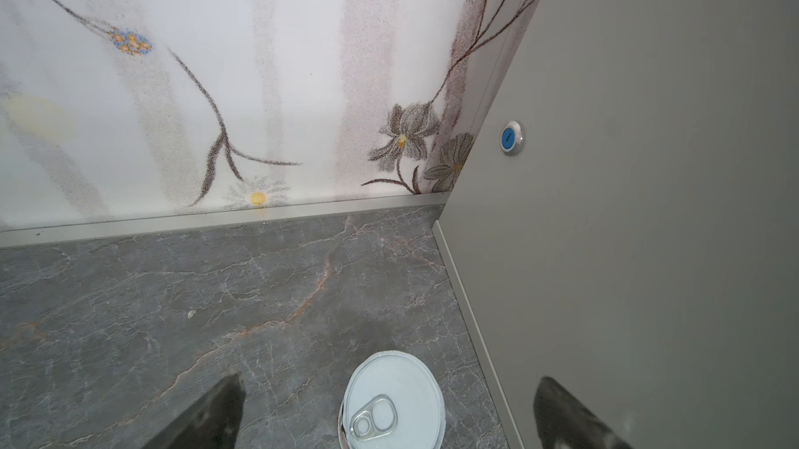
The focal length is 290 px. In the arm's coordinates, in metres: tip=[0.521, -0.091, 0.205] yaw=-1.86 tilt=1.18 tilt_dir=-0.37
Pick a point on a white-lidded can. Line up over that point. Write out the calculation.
White-lidded can: at (390, 426)
Going straight down, the gripper lands at: (349, 441)
Offset right in the image: about 0.028 m
Offset up in the image: about 0.007 m
Image right, in the arm's axes = (cos(yaw), sin(yaw)) = (cos(-1.86), sin(-1.86)) = (-0.285, -0.958)
Image up, in the arm's axes = (-sin(yaw), cos(yaw)) = (0.958, -0.285)
Move = offset right * image right + offset up * image up = 0.028 * (-0.285, -0.958) + 0.007 * (0.958, -0.285) = (-0.001, -0.029) m
Target = tip + move = (0.521, -0.091) + (-0.001, -0.029) = (0.520, -0.120) m
Length of the move = sqrt((-0.001)^2 + (-0.029)^2) = 0.029 m
Lined up before the move (within 0.02 m)? 0.029 >= 0.02, so no
